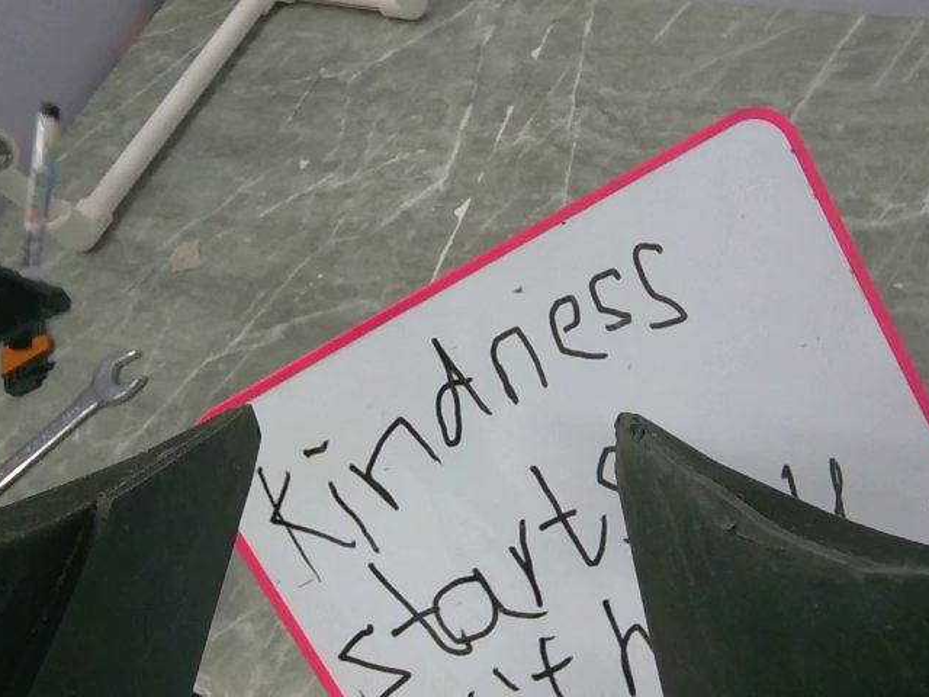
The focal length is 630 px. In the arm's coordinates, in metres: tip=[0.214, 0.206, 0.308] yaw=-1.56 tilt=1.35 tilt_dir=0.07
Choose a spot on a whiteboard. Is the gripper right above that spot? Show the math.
Whiteboard: pixel (677, 305)
Where the gripper would land: (537, 554)
Error right in the picture ≈ 0.082 m
Error up in the picture ≈ 0.112 m
Picture right, in the arm's axes = (cos(yaw), sin(yaw)) = (cos(-1.56), sin(-1.56)) = (0.011, -1.000)
Picture up, in the arm's axes = (-sin(yaw), cos(yaw)) = (1.000, 0.011)
Move = error right × picture right + error up × picture up = 0.082 × (0.011, -1.000) + 0.112 × (1.000, 0.011) = (0.113, -0.081) m
New position = tip + move = (0.214, 0.206) + (0.113, -0.081) = (0.327, 0.125) m
Length of the move = √(0.113² + (-0.081)²) = 0.139 m
Lined up (within 0.02 m)? 0.139 ≥ 0.02, so no
